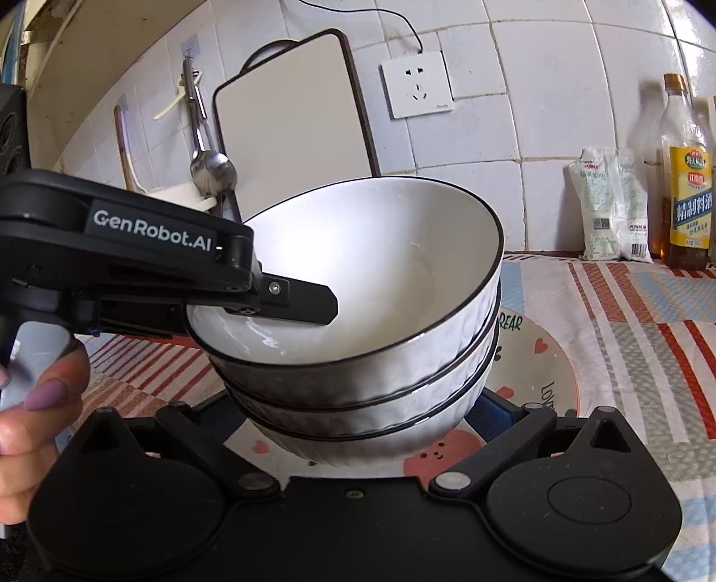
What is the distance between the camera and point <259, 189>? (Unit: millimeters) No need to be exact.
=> It's roughly 534 millimetres from the lens.
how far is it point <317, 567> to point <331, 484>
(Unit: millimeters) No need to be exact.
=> About 21 millimetres, straight-line.
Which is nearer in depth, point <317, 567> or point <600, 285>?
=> Looks like point <317, 567>.
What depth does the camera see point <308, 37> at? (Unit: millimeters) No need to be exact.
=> It's about 375 millimetres away.
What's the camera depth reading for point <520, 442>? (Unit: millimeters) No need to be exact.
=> Maybe 67 millimetres.
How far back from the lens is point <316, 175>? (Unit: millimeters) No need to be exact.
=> Estimated at 479 millimetres.
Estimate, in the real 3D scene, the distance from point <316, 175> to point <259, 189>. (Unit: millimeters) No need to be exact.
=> 119 millimetres or so.
